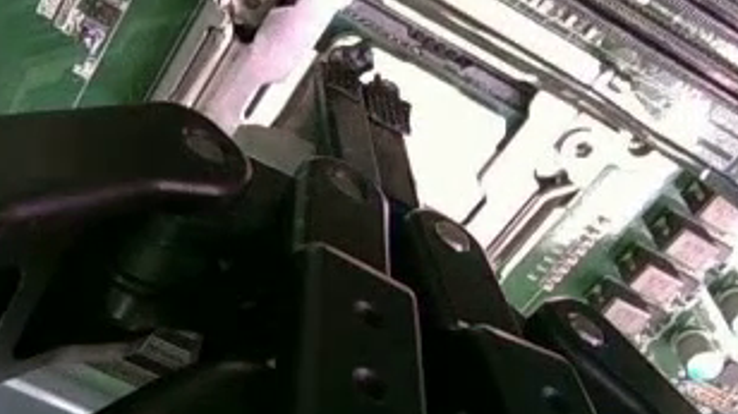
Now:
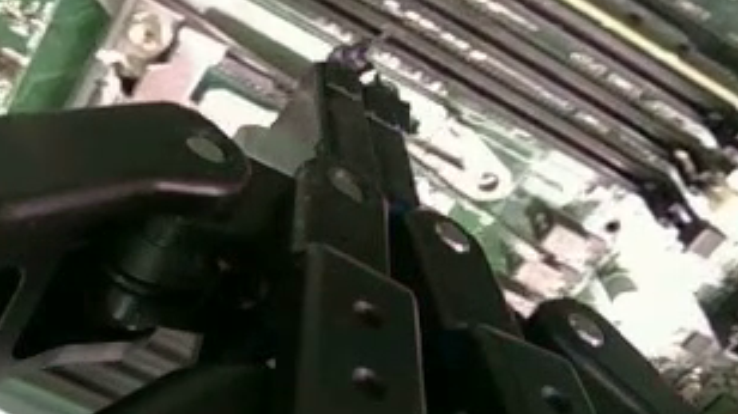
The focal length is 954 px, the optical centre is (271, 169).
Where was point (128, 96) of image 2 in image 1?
[240, 45]
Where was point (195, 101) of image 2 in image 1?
[313, 55]
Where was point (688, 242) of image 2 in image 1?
out of view
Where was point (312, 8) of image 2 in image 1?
out of view
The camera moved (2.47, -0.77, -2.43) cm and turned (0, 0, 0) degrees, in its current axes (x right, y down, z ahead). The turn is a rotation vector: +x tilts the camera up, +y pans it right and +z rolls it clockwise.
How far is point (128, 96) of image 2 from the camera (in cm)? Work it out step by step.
In image 1: (240, 45)
Lens distortion: small
Corrected for the turn = (240, 45) rotated by (0, 0, 0) degrees = (240, 45)
Shift in x = 240 - 128 = 112 px
Pixels from centre = 240 - 271 = -31 px
Depth = (focal length * move right - pixels from centre * move ahead) / shift = (954 * 2.47 - (-31) * (-2.43)) / 112 = (2356.38 - 75.33) / 112 = 2281.05 / 112 = 20.4 cm
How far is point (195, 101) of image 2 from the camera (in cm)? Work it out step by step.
In image 1: (313, 55)
Lens distortion: small
Corrected for the turn = (313, 55) rotated by (0, 0, 0) degrees = (313, 55)
Shift in x = 313 - 195 = 118 px
Pixels from centre = 313 - 271 = 42 px
Depth = (focal length * move right - pixels from centre * move ahead) / shift = (954 * 2.47 - 42 * (-2.43)) / 118 = (2356.38 - (-102.06)) / 118 = 2458.44 / 118 = 20.8 cm
